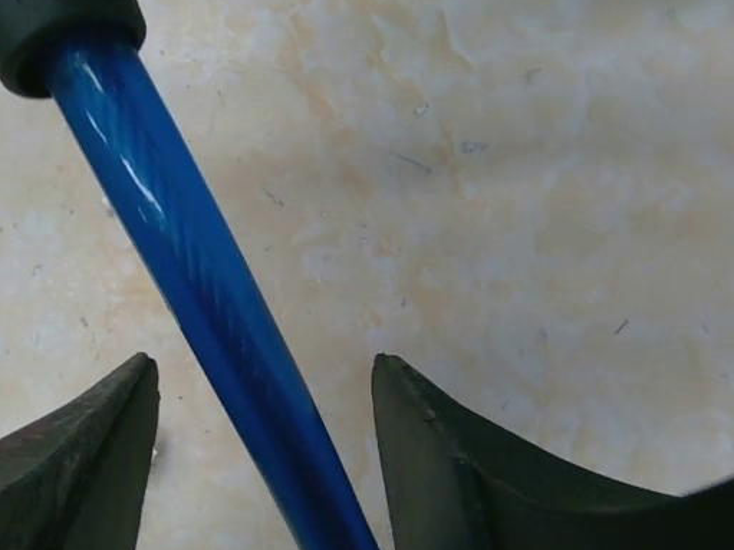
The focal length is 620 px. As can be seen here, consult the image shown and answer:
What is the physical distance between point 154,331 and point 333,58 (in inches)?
5.15

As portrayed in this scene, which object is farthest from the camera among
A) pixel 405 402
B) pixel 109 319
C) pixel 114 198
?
pixel 109 319

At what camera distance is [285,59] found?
0.820 ft

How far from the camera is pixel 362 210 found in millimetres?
248

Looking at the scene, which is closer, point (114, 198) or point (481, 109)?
point (114, 198)

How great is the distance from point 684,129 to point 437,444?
8.74 inches

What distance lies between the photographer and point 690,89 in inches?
10.50

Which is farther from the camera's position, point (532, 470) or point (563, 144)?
point (563, 144)

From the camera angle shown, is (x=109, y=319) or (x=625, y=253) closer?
(x=109, y=319)

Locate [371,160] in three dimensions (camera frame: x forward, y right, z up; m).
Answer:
(0.250, 0.001, 0.046)

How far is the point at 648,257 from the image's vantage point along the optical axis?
259 millimetres

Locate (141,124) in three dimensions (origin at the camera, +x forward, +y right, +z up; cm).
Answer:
(7.2, -2.7, 1.8)

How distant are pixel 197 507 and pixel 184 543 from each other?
0.014 metres

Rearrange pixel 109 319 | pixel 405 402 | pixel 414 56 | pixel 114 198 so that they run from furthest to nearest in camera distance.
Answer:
pixel 414 56
pixel 109 319
pixel 405 402
pixel 114 198

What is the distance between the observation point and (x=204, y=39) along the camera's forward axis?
0.811 feet

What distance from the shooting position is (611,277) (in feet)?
0.842

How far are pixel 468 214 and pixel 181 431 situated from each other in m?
0.141

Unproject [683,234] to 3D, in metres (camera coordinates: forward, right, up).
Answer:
(0.261, 0.123, 0.016)

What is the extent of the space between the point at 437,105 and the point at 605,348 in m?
0.116

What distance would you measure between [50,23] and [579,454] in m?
0.238

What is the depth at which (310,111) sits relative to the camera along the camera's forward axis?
0.818 ft

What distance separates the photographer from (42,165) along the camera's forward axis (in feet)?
0.772

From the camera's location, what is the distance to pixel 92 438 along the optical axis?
0.295ft
